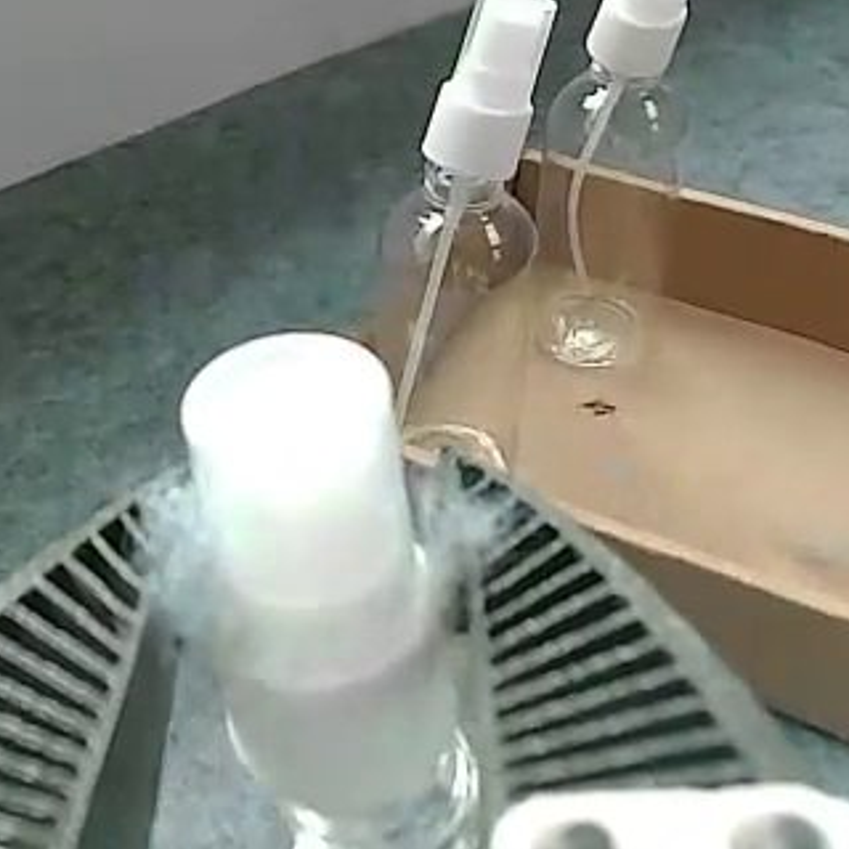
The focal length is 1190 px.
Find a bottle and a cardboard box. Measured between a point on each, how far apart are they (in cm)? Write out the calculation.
Bottle: at (614, 120), depth ~ 34.2 cm
Cardboard box: at (773, 462), depth ~ 35.7 cm
Difference across the image ~ 11.2 cm
Depth difference = 35.7 - 34.2 = 1.5 cm
Distance = sqrt(difference across the image**2 + depth difference**2) = sqrt(11.2**2 + 1.5**2) = 11.3 cm
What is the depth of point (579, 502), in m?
0.348
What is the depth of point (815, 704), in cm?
28.4
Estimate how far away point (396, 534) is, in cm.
10.6
